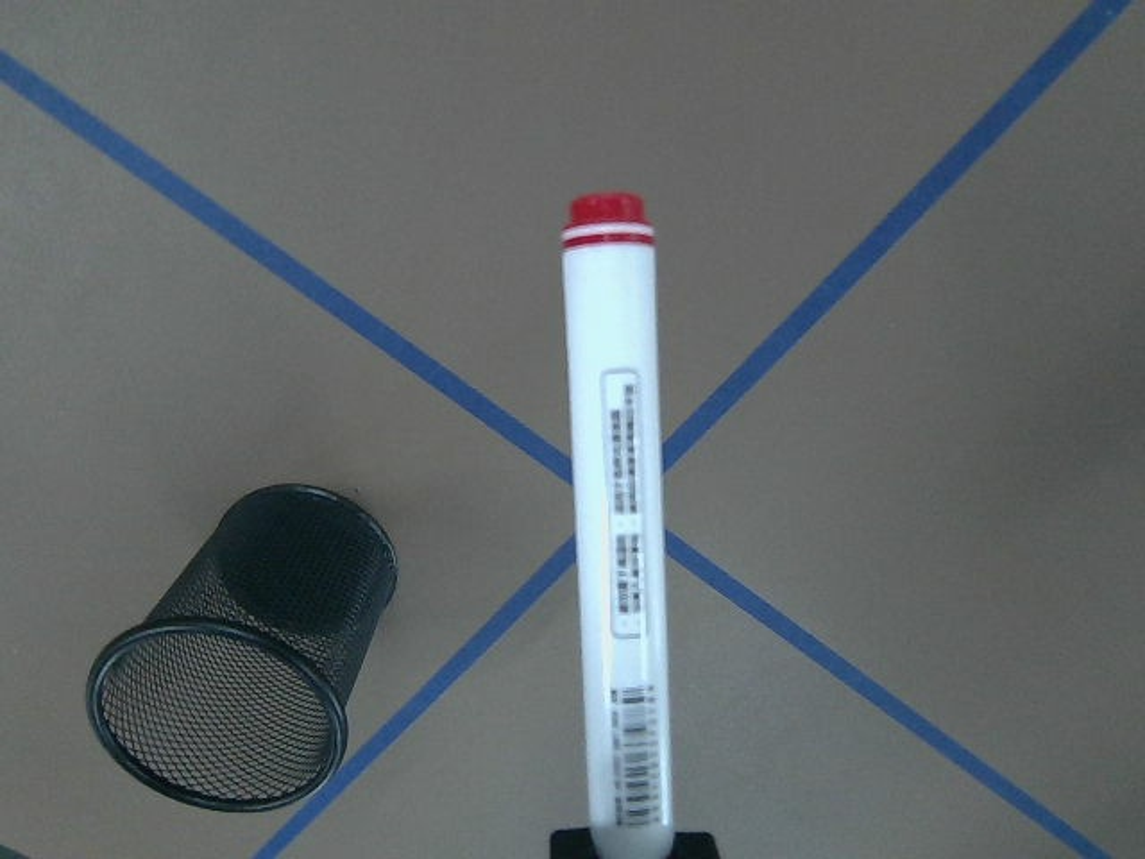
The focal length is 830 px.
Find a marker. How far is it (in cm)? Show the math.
Pixel: (610, 246)
Opposite edges: (577, 527), (663, 525)
Size in pixels = √((663 - 577)² + (527 - 525)²) = 86 px
Real size ≈ 1.3 cm
Depth = focal length · real size / size in pixels = 830 · 1.3 / 86 = 12.5 cm
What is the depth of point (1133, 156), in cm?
29.3
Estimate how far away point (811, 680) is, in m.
0.414
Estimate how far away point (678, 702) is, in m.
0.421
